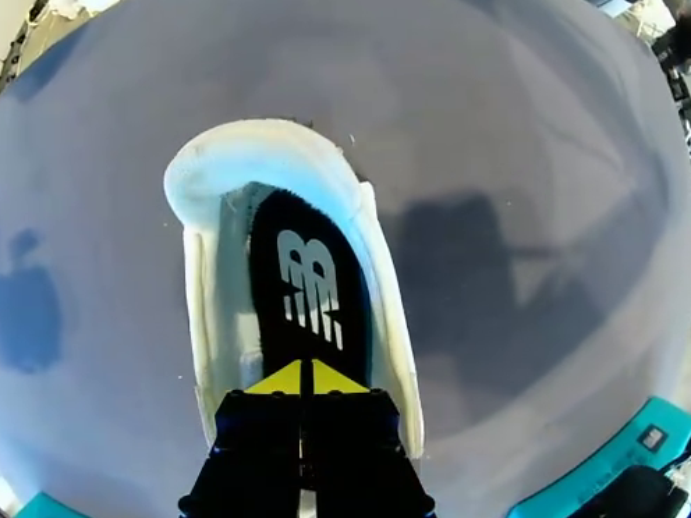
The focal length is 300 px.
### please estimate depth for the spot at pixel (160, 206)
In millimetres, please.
The depth is 165 millimetres.

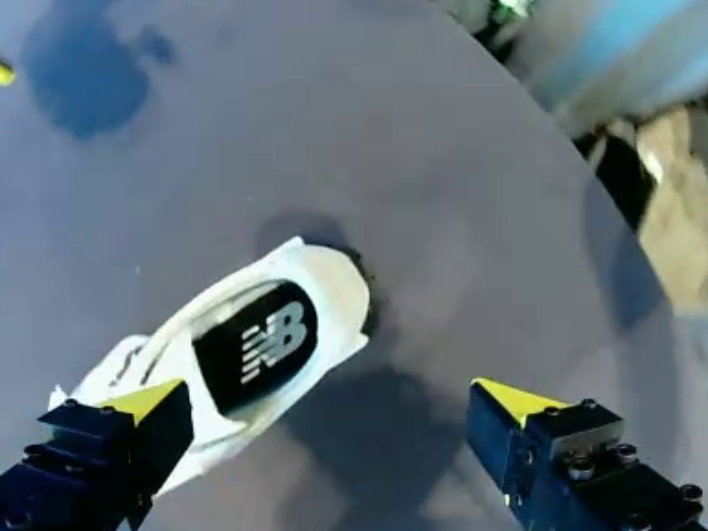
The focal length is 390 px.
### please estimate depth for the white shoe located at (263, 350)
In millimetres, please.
The depth is 239 millimetres.

